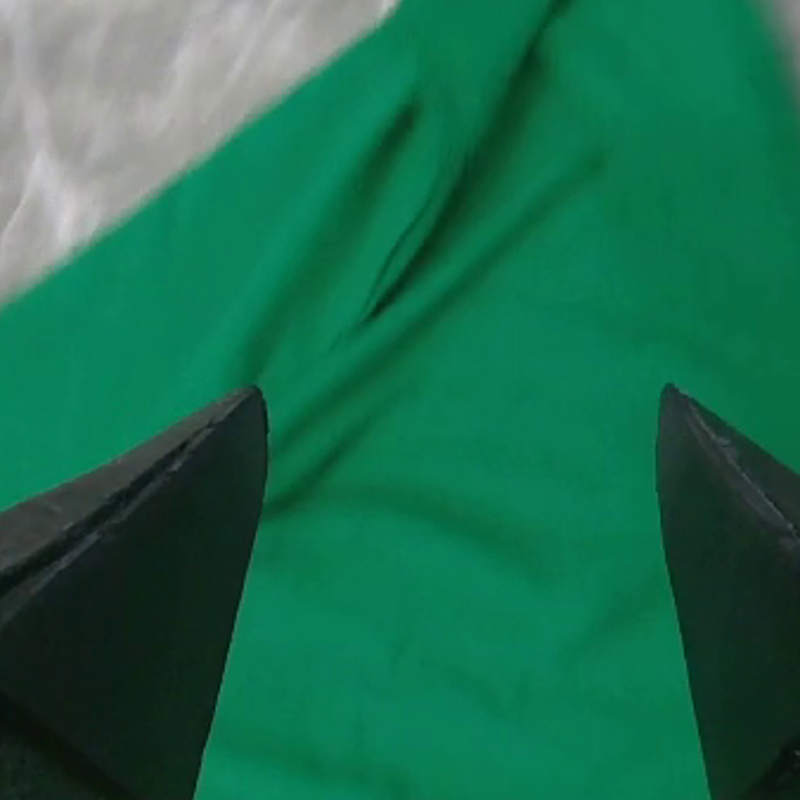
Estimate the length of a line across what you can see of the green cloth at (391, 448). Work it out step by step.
True size ≈ 25.5 cm
Edge pixels: (154, 200), (701, 774)
Apparent size = √((701 - 154)² + (774 - 200)²) = 793 px
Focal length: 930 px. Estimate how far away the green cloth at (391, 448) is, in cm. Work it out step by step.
Depth = focal length × true size / apparent size = 930 × 25.5 / 793 = 29.9 cm
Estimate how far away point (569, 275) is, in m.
0.29
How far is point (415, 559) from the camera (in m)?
0.30
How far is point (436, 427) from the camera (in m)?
0.30
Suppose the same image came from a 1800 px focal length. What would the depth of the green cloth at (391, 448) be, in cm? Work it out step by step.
Depth = focal length × true size / apparent size = 1800 × 25.5 / 793 = 57.9 cm
